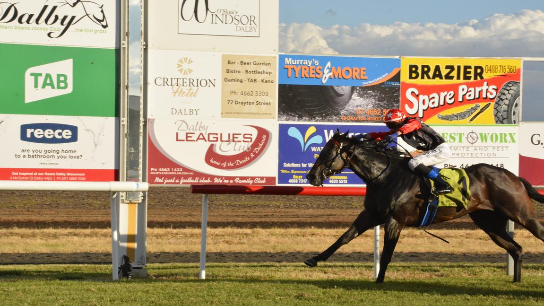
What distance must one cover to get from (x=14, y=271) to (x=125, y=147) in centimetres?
252

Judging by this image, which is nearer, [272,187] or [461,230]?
[272,187]

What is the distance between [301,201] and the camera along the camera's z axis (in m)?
57.5

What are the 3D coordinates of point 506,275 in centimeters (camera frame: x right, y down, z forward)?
(291, 152, 1675)

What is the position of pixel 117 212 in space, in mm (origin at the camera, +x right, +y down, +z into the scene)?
(-1974, 755, 17280)

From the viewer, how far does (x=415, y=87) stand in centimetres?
1917

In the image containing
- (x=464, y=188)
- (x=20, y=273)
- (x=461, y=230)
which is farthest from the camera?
(x=461, y=230)

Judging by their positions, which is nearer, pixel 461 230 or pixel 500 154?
pixel 500 154

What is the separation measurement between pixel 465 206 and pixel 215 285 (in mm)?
3250

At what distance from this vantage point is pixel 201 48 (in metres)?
18.0

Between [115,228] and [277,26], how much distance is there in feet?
14.4

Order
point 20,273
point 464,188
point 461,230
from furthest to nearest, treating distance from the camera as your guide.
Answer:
1. point 461,230
2. point 20,273
3. point 464,188

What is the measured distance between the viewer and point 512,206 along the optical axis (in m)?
15.1

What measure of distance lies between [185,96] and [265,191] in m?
1.87

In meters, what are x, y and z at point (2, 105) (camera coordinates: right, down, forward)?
(-3.35, -0.59, 16.85)

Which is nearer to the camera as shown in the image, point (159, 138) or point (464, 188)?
point (464, 188)

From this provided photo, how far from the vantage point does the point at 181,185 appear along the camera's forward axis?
58.0 ft

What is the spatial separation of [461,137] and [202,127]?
3.82 m

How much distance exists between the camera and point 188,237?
3045 centimetres

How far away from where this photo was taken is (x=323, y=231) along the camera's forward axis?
3306 cm

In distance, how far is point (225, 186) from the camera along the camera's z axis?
53.8ft

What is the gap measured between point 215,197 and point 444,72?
39.2 metres

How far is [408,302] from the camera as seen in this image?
1161 cm
